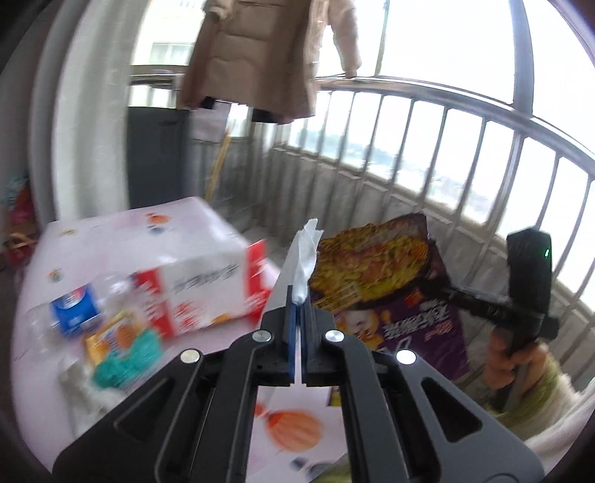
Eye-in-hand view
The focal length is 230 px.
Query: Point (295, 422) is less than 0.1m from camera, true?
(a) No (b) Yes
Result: (a) No
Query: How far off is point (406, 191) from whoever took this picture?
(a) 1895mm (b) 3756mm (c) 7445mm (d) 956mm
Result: (d) 956mm
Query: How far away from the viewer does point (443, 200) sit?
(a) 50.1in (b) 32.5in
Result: (b) 32.5in
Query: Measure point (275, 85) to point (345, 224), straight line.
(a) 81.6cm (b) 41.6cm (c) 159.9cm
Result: (a) 81.6cm
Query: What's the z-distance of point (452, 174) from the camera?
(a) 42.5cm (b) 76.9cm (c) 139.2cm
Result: (b) 76.9cm
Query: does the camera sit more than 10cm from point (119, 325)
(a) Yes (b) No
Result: (a) Yes
